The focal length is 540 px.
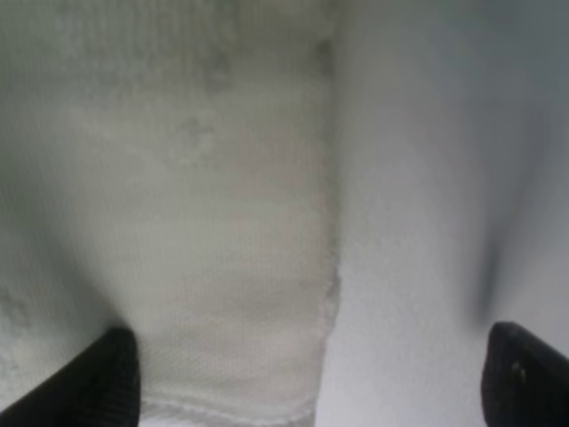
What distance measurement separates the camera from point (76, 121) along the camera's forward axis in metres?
0.10

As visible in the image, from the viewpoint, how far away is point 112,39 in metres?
0.09

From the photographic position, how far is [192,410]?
12.6 centimetres

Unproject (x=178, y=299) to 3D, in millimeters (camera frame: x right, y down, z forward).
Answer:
(-22, 18, 113)

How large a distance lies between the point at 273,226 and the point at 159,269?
2.5 cm

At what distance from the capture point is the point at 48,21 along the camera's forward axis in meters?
0.09

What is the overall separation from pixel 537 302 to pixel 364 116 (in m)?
0.06

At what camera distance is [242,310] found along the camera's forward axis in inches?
4.52

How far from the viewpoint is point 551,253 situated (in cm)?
11.4

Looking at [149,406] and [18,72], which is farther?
[149,406]

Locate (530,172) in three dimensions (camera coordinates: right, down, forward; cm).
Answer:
(4.8, -0.7, 10.5)

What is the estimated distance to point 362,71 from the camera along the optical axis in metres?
0.10

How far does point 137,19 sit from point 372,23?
1.53 inches

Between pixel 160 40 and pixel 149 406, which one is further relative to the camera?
pixel 149 406

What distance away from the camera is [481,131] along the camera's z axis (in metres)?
0.10

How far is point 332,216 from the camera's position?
10.7cm

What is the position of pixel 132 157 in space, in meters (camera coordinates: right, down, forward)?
(-0.028, -0.010, 0.100)

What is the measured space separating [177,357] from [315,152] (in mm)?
55

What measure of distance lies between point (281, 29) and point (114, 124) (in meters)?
0.03

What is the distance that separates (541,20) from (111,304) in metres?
0.10
